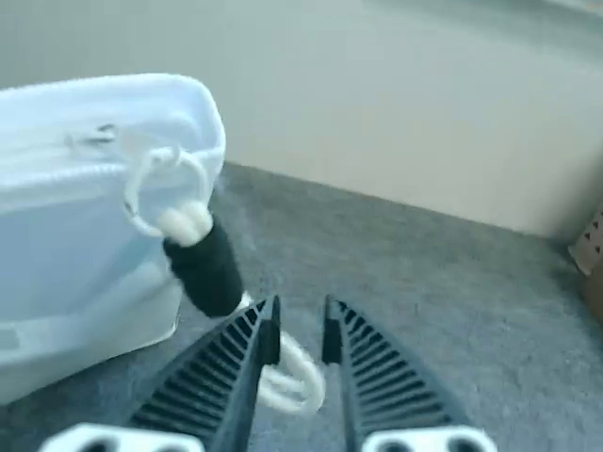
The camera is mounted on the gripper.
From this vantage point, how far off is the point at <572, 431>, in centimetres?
30 centimeters.
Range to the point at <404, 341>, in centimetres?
33 centimeters.
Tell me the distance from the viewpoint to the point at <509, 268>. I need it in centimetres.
44 centimeters.
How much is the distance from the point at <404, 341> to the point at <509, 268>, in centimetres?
18 centimeters.
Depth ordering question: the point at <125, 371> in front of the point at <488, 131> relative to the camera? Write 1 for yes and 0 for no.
1
